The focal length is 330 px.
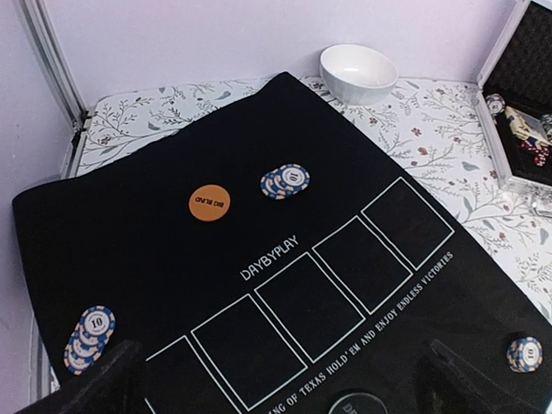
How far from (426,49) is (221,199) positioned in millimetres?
434

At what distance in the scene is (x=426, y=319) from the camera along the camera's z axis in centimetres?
31.1

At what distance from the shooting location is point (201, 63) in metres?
0.468

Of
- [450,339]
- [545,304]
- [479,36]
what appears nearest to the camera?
[450,339]

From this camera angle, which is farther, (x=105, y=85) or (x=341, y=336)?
(x=105, y=85)

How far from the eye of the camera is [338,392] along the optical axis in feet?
0.899

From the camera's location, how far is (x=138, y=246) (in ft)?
1.123

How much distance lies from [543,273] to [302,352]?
0.350m

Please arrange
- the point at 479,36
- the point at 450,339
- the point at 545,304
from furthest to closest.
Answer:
the point at 479,36
the point at 545,304
the point at 450,339

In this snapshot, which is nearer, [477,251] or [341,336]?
[341,336]

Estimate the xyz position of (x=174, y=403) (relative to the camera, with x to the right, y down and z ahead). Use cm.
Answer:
(-9.5, 18.5, 26.0)

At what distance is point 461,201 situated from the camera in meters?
0.398

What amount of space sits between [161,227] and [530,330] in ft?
1.514

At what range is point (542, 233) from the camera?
0.375 metres

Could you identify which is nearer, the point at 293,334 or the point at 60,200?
the point at 293,334

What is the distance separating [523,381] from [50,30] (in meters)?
0.768

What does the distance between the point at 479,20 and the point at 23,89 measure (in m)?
0.730

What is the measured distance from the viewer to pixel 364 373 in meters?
0.284

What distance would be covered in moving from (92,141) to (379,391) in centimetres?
48.5

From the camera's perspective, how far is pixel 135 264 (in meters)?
0.332

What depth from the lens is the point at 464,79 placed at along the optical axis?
549mm

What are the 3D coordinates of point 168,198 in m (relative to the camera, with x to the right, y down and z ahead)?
(-0.128, -0.010, 0.377)

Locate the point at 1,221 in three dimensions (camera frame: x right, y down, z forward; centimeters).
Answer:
(-32.6, 2.0, 29.5)
